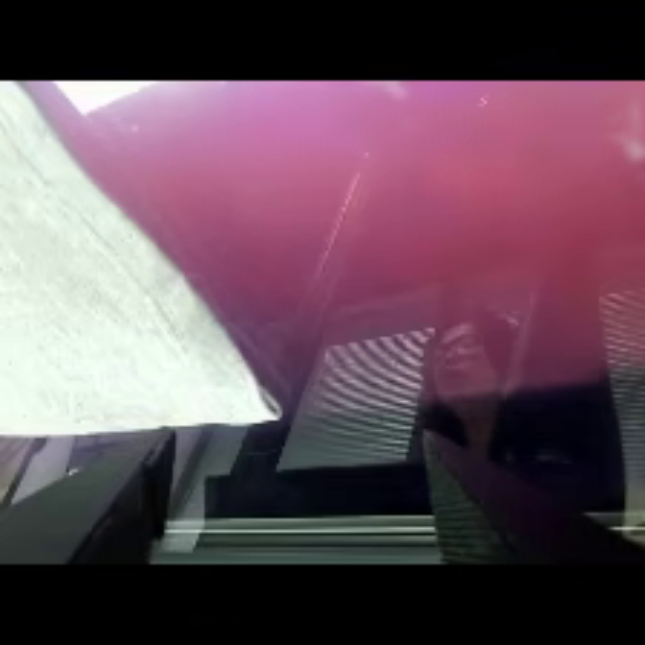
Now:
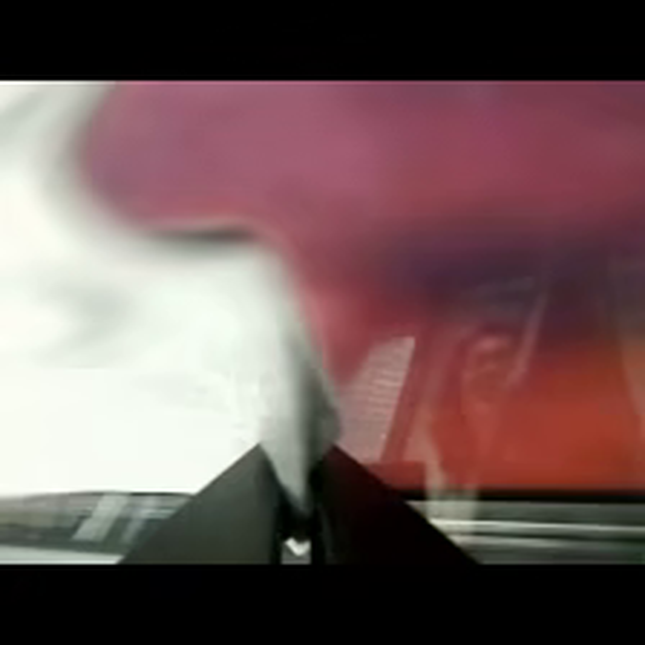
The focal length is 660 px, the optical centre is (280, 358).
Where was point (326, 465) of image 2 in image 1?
on the gripper
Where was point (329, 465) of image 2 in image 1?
on the gripper
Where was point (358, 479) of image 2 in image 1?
on the gripper
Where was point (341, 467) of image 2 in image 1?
on the gripper
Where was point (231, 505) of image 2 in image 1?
on the gripper
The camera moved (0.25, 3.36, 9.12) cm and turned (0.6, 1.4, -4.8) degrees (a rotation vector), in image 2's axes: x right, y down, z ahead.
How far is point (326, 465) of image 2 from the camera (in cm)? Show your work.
In image 1: it moves with the camera, so can't triangulate
Depth by eye ≈ 14.1 cm
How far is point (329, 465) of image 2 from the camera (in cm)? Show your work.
In image 1: it moves with the camera, so can't triangulate
Depth by eye ≈ 14.1 cm
